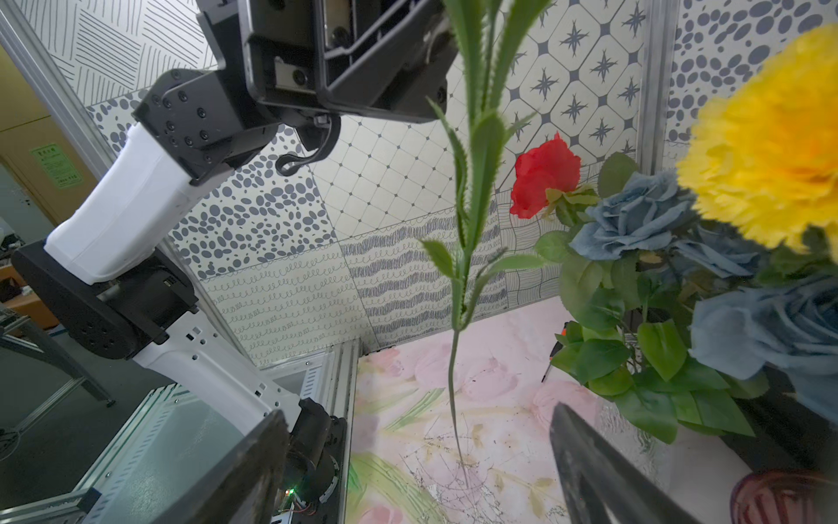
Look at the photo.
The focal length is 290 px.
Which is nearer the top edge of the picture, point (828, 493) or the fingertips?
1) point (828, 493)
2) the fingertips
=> 2) the fingertips
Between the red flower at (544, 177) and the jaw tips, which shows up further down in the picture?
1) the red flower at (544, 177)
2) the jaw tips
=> 2) the jaw tips
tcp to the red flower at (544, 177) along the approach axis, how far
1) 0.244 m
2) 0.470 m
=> 1) 0.244 m
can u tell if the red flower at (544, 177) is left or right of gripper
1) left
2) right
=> 2) right
